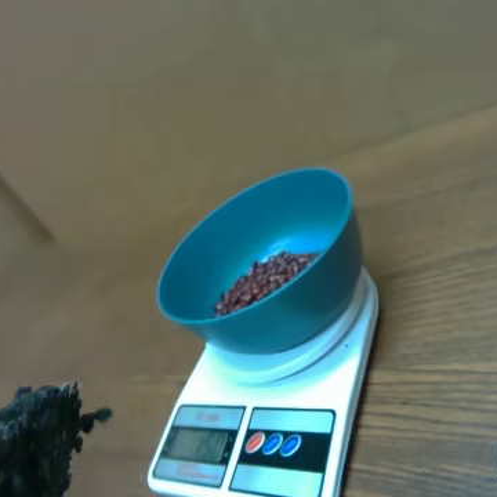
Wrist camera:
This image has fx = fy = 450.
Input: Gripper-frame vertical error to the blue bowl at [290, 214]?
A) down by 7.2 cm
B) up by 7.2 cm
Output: A
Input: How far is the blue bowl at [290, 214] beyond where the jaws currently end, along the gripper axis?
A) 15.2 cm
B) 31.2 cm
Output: B
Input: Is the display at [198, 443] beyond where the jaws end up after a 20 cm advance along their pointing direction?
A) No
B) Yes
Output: A
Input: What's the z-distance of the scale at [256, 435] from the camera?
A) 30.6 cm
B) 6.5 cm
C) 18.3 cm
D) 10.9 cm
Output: A
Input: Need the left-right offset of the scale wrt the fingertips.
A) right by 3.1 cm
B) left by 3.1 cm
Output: B
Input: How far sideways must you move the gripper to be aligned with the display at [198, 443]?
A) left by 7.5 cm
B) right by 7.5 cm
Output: A
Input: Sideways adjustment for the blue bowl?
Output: Left by 1.0 cm
